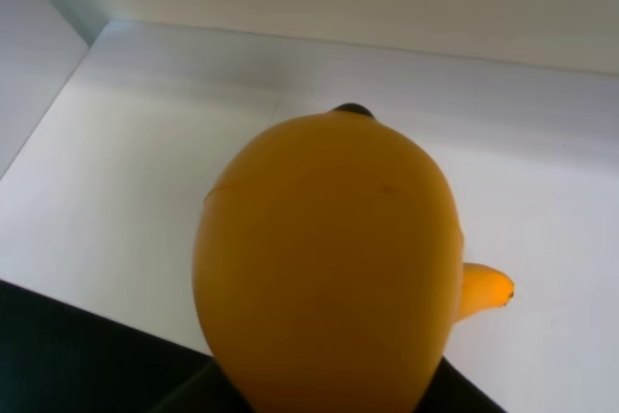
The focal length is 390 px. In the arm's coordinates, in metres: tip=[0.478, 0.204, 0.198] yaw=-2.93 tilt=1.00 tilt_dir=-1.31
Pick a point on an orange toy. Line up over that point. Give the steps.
Orange toy: at (327, 274)
Going straight down, the gripper lands at: (308, 346)
Gap right in the image ≈ 0.007 m
Gap up in the image ≈ 0.006 m
Image right, in the arm's axes = (cos(yaw), sin(yaw)) = (cos(-2.93), sin(-2.93)) = (-0.978, -0.210)
Image up, in the arm's axes = (-sin(yaw), cos(yaw)) = (0.210, -0.978)
Move = gap right × image right + gap up × image up = 0.007 × (-0.978, -0.210) + 0.006 × (0.210, -0.978) = (-0.006, -0.007) m
Goal = tip + move = (0.478, 0.204) + (-0.006, -0.007) = (0.472, 0.197) m
Distance to move = √((-0.006)² + (-0.007)²) = 0.009 m
Lined up before moving (within 0.02 m)? 0.009 < 0.02, so yes
